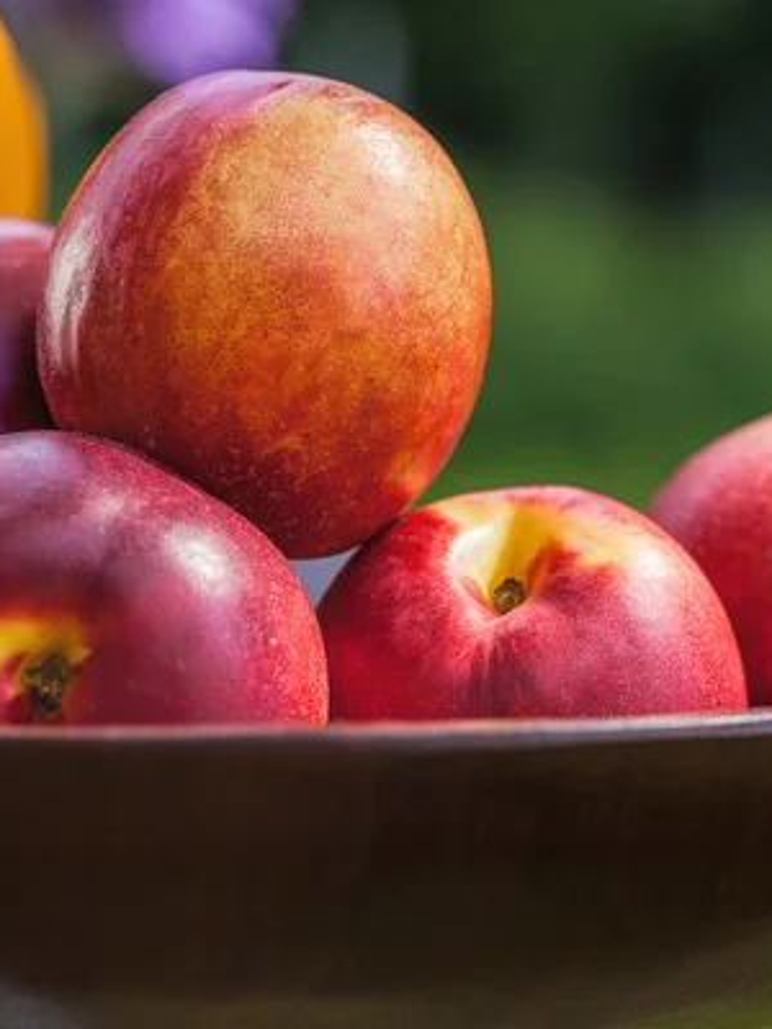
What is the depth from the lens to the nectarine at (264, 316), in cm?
65.3
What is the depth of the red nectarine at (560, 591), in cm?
65.1
